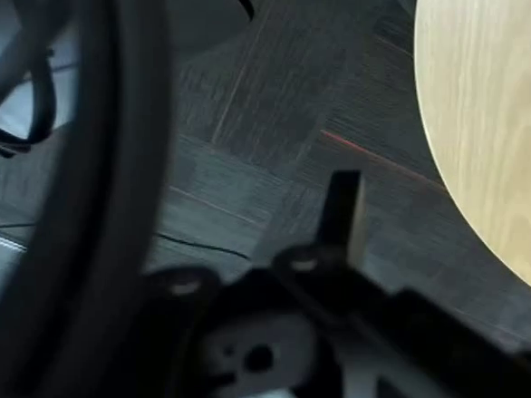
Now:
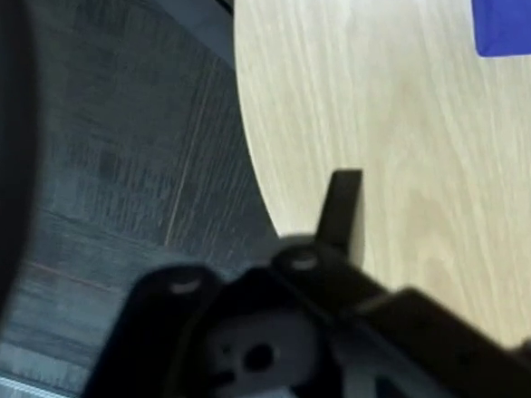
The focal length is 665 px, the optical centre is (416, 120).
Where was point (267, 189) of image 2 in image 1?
[420, 65]
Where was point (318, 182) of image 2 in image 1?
[459, 62]
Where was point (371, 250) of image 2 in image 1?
[487, 116]
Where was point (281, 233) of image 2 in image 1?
[426, 98]
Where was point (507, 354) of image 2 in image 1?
on the gripper
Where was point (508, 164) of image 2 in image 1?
out of view
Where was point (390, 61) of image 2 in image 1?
out of view
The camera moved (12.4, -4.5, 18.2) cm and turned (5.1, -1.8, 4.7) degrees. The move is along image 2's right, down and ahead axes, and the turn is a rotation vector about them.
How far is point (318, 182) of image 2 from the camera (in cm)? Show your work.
Match in image 1: (459, 62)
Lens distortion: small
Without the rotation = (459, 62) rotated by (-5.1, 1.8, -4.7) degrees = (477, 117)
Disparity in x = 477 - 318 = 159 px
Pixels from centre = 477 - 416 = 61 px
Depth = (focal length × move right - pixels from centre × move ahead) / disparity = (665 × 12.4 - 61 × 18.2) / 159 = (8246 - 1110.2) / 159 = 7135.8 / 159 = 44.9 cm
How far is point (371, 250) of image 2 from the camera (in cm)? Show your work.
Match in image 1: (487, 116)
Lens distortion: small
Without the rotation = (487, 116) rotated by (-5.1, 1.8, -4.7) degrees = (510, 169)
Disparity in x = 510 - 371 = 139 px
Pixels from centre = 510 - 416 = 94 px
Depth = (focal length × move right - pixels from centre × move ahead) / disparity = (665 × 12.4 - 94 × 18.2) / 139 = (8246 - 1710.8) / 139 = 6535.2 / 139 = 47.0 cm
